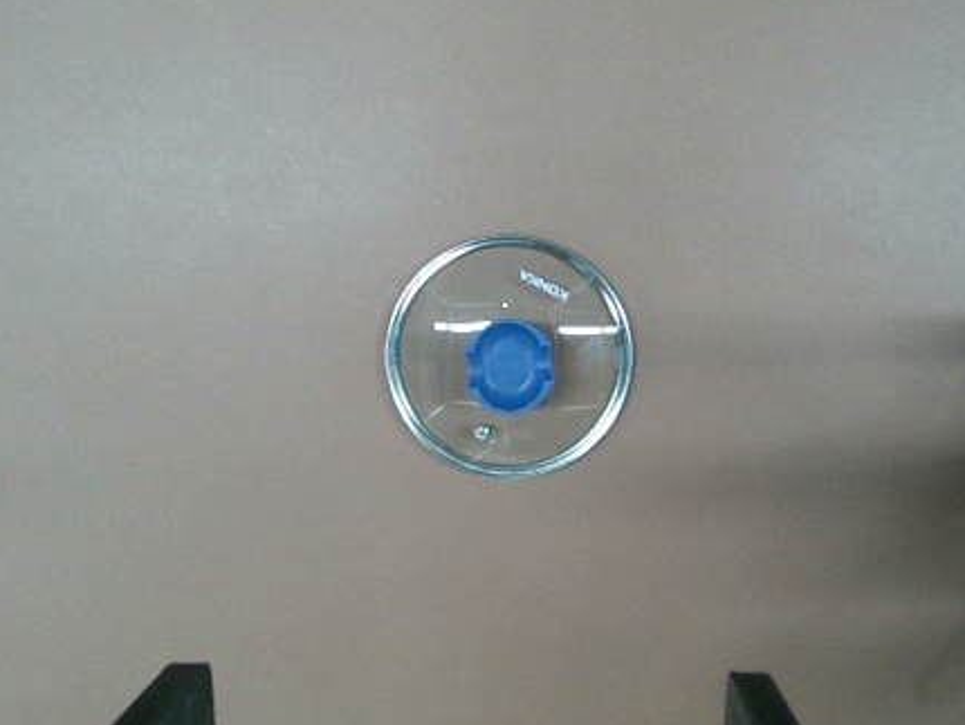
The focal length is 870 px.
<question>Is the width of the lid located at (510, 344) above 0.28 m? Reply YES or NO.</question>
<answer>NO.</answer>
<question>If I'm looking through this camera, how far away is the lid located at (510, 344)? Reply in plain English.</question>
<answer>0.561 m from the camera.</answer>
